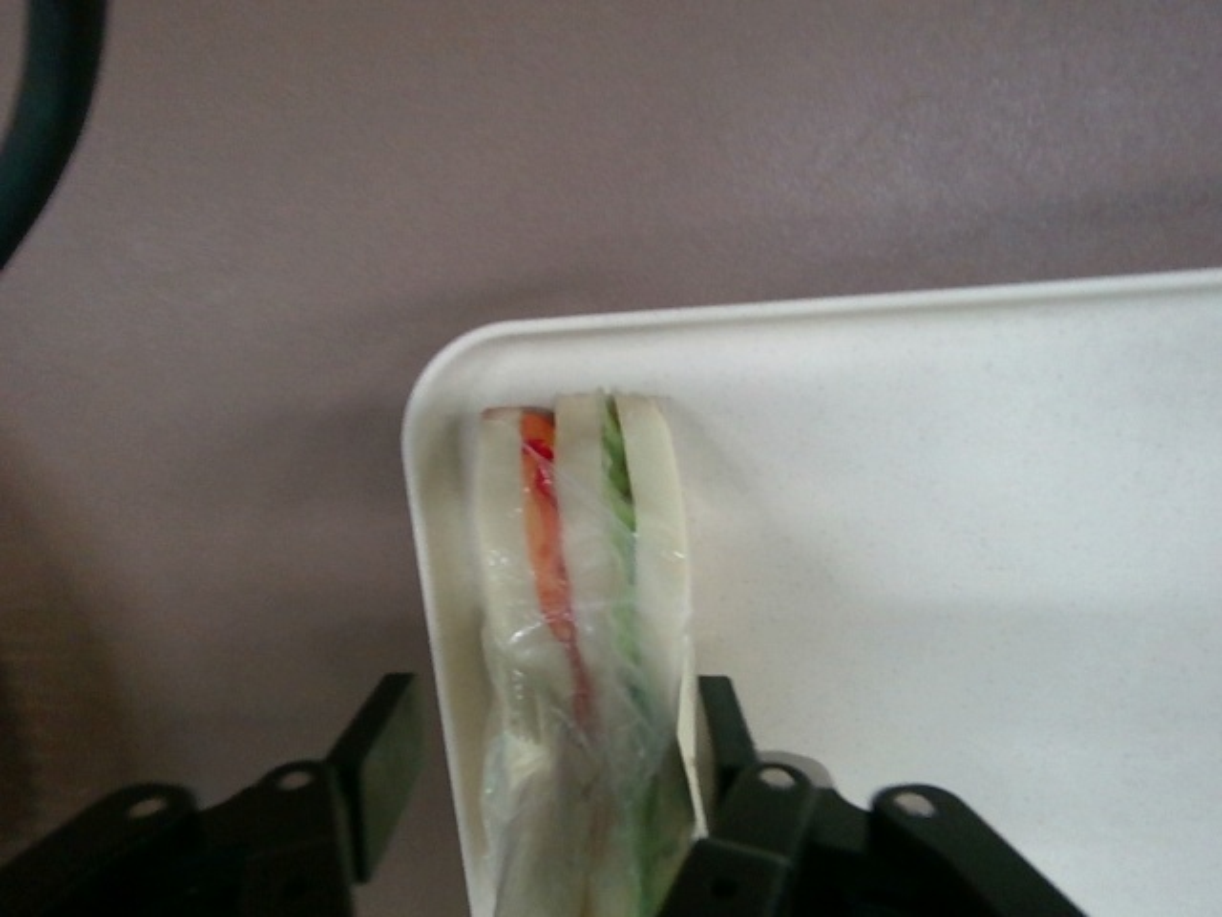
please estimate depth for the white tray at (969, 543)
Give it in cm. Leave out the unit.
19.2
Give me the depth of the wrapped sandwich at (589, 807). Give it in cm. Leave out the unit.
14.6
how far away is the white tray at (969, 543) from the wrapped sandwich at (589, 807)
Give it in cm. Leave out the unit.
11.8
